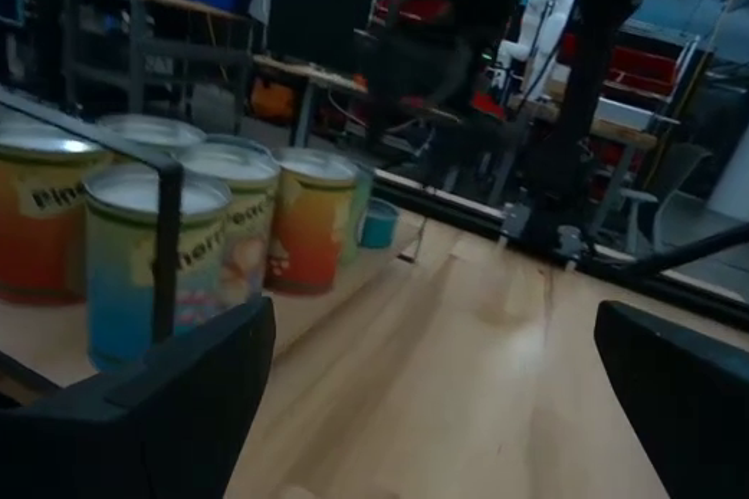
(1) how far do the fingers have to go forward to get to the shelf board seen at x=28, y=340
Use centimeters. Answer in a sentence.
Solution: The along-axis distance from the fingertips to the shelf board seen at x=28, y=340 works out to 12.4 cm.
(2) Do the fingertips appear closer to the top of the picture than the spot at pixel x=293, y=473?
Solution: Yes.
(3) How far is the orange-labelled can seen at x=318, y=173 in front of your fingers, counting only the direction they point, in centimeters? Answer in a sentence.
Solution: In the gripper's forward direction, the gap from the tips to the orange-labelled can seen at x=318, y=173 measures 24.1 cm.
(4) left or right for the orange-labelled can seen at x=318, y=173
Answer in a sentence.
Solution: For alignment with the orange-labelled can seen at x=318, y=173, the direction of travel is left.
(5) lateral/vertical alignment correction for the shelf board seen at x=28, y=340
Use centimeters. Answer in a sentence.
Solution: Lining up the fingers on the shelf board seen at x=28, y=340 means moving them 21.8 cm left and 8.1 cm down.
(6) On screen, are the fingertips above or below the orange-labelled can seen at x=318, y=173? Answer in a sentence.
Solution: In the camera image, the fingertips are below the orange-labelled can seen at x=318, y=173.
